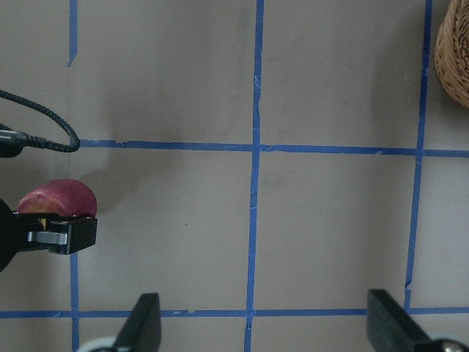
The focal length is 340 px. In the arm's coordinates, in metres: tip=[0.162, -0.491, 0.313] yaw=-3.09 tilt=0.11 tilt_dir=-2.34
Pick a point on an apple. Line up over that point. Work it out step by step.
Apple: pixel (66, 197)
Spot straight below the gripper: (229, 212)
Offset right in the picture: about -0.181 m
Offset up in the picture: about 0.032 m
Picture right, in the arm's axes = (cos(yaw), sin(yaw)) = (cos(-3.09), sin(-3.09)) = (-0.999, -0.052)
Picture up, in the arm's axes = (-sin(yaw), cos(yaw)) = (0.052, -0.999)
Move = offset right * picture right + offset up * picture up = -0.181 * (-0.999, -0.052) + 0.032 * (0.052, -0.999) = (0.182, -0.023) m
Goal = tip + move = (0.162, -0.491) + (0.182, -0.023) = (0.344, -0.514) m
Distance to move = sqrt(0.182^2 + (-0.023)^2) = 0.183 m
Lined up before the move (within 0.02 m)? 0.183 >= 0.02, so no
